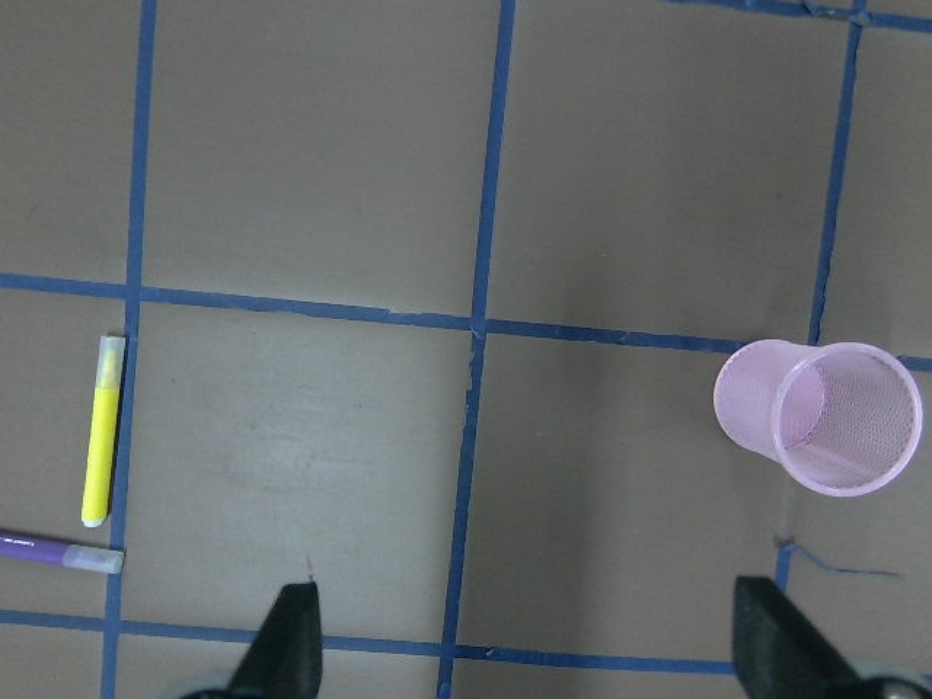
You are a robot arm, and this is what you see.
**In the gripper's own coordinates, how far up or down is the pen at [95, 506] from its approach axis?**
The TCP, moving up or down in the tool frame to center on the pen at [95, 506], needs to go 8.1 centimeters down.

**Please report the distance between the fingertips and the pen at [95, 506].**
The pen at [95, 506] is located 41.1 centimeters from the end effector's fingertips.

